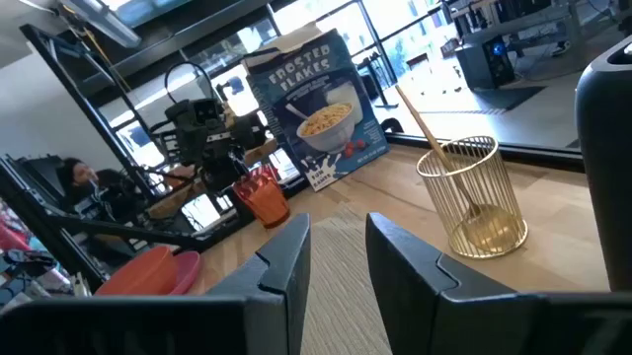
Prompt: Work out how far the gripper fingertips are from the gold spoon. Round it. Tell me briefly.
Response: 12 in away.

